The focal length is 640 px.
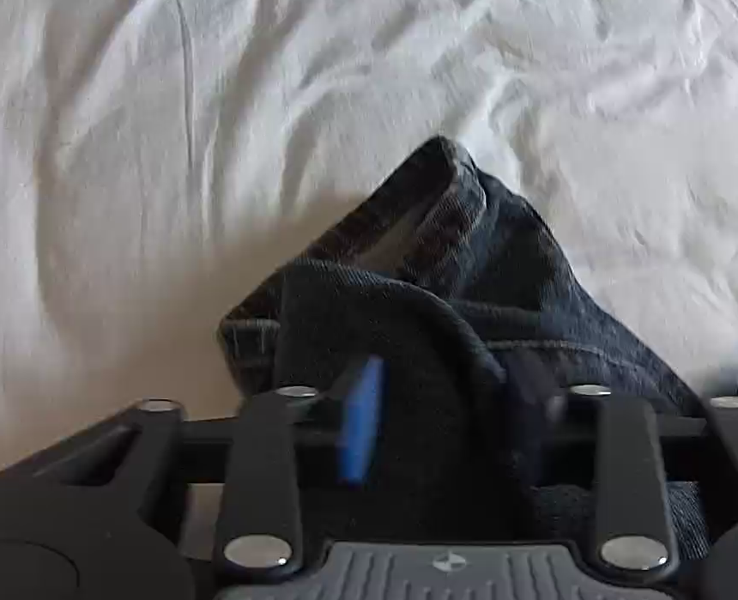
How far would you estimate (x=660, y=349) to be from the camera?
11.49 inches

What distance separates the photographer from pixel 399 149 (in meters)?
0.295

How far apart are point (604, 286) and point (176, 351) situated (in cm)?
19.8

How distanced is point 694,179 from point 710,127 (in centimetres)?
5.5

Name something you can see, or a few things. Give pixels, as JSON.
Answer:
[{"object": "dark blue jeans", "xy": [445, 327]}]

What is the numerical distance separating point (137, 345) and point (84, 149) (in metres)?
0.091

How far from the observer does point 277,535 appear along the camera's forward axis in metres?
0.068

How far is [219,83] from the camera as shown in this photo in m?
0.284

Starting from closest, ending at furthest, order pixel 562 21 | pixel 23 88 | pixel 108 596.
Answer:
pixel 108 596 < pixel 23 88 < pixel 562 21

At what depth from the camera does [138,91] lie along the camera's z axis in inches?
10.69

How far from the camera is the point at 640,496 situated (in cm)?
7.1

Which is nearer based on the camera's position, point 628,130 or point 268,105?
point 268,105

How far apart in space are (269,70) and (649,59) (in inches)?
9.88

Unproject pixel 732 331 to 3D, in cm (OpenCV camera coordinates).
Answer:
(19.5, 2.2, 30.8)

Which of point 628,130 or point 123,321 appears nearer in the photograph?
point 123,321

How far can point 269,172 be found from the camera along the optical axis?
27.5 centimetres

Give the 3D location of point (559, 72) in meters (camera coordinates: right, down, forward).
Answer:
(0.109, -0.130, 0.342)

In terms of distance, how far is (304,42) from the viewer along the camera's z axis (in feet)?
0.994
